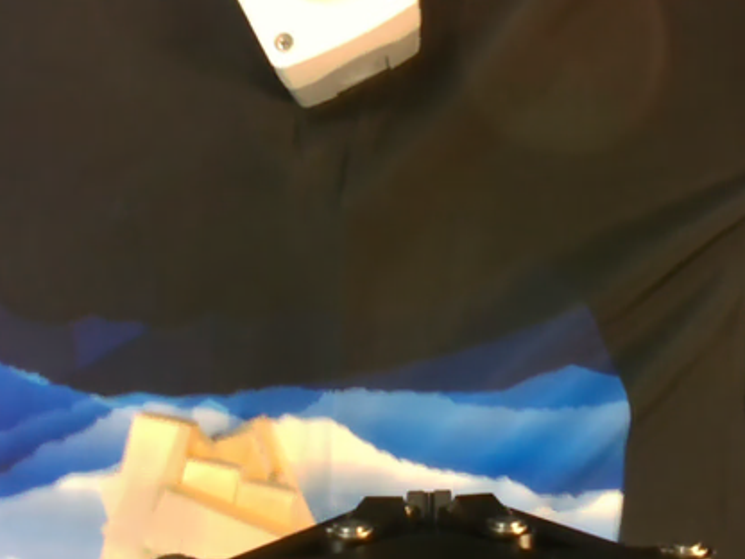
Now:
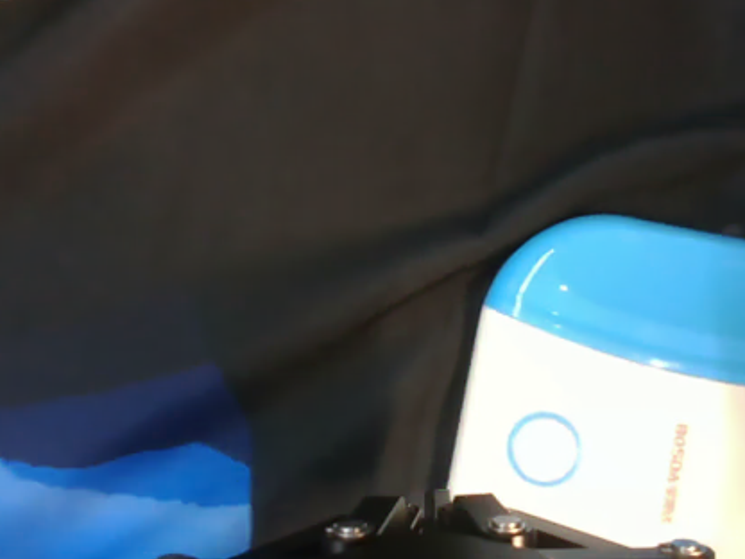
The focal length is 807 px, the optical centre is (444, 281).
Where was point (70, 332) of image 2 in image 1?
[476, 296]
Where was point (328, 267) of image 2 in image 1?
[651, 224]
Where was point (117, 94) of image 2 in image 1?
[484, 122]
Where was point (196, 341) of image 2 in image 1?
[564, 290]
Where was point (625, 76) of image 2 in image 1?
out of view
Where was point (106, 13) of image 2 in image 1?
[470, 66]
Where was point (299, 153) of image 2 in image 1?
[618, 144]
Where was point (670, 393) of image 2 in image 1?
out of view
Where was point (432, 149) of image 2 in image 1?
[714, 126]
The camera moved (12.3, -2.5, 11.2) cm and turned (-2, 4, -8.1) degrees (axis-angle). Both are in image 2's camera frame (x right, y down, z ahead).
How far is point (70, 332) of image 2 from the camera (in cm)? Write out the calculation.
Same point in image 1: (476, 296)
Lens distortion: small
With the camera's turn undone = (476, 296) rotated by (2, -4, 8.1) degrees = (419, 268)
Shift in x = 419 - 70 = 349 px
Pixels from centre = 419 - 444 = -25 px
Depth = (focal length × move right - pixels from centre × move ahead) / shift = (807 × 12.3 - (-25) × 11.2) / 349 = (9926.1 - (-280)) / 349 = 10206.1 / 349 = 29.2 cm
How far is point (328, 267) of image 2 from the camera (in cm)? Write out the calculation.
Same point in image 1: (651, 224)
Lens distortion: small
With the camera's turn undone = (651, 224) rotated by (2, -4, 8.1) degrees = (600, 222)
Shift in x = 600 - 328 = 272 px
Pixels from centre = 600 - 444 = 156 px
Depth = (focal length × move right - pixels from centre × move ahead) / shift = (807 × 12.3 - 156 × 11.2) / 272 = (9926.1 - 1747.2) / 272 = 8178.9 / 272 = 30.1 cm
